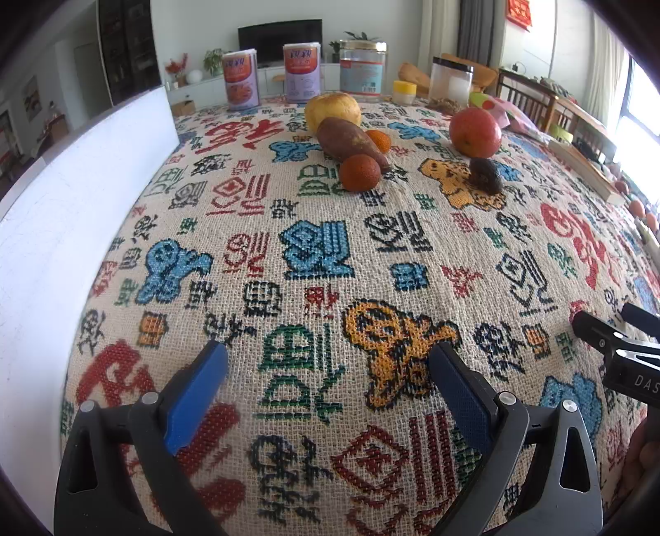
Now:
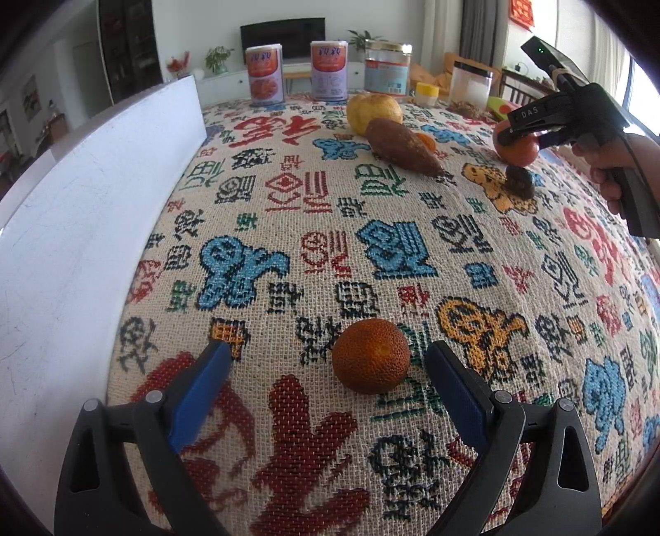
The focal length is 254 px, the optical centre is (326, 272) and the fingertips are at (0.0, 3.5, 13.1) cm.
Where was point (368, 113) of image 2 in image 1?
[322, 113]
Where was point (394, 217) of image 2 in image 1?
[323, 216]
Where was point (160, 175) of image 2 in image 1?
[126, 184]
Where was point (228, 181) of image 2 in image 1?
[183, 187]
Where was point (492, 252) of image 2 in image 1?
[431, 251]
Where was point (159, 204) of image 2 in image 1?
[125, 210]
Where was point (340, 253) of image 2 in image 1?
[258, 254]
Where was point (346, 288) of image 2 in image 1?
[254, 287]
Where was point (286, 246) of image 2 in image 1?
[213, 248]
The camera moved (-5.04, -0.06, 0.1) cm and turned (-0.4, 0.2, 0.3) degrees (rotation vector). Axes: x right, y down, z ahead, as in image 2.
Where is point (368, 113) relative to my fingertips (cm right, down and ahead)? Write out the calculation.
Match in image 1: (322, 113)
Lens distortion: too large to triangulate
Depth ≈ 22.9 cm
Right of the camera ≈ 4.4 cm
Down from the camera ≈ -16.8 cm
From the fingertips = (right, down, depth) - fingertips = (4.4, -16.8, 22.9) - (0.0, 3.5, 13.1) = (4.4, -20.3, 9.8) cm
Between the fingers? no
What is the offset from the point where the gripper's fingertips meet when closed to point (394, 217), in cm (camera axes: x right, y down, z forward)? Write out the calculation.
Match in image 1: (323, 216)
Lens distortion: small
With the camera's turn undone = (323, 216) rotated by (0.4, -0.2, -0.3) degrees = (322, 214)
Shift in x = 322 - 394 = -72 px
Pixels from centre = 322 - 326 = -4 px
Depth = (focal length · move right - pixels from centre · move ahead) / shift = (254 · (-5.04) - (-4) · 0.1) / (-72) = (-1280.16 - (-0.4)) / (-72) = -1279.76 / (-72) = 17.8 cm
Right of the camera ≈ 4.9 cm
Down from the camera ≈ -4.0 cm
From the fingertips = (right, down, depth) - fingertips = (4.9, -4.0, 17.8) - (0.0, 3.5, 13.1) = (4.9, -7.5, 4.7) cm
Between the fingers? no
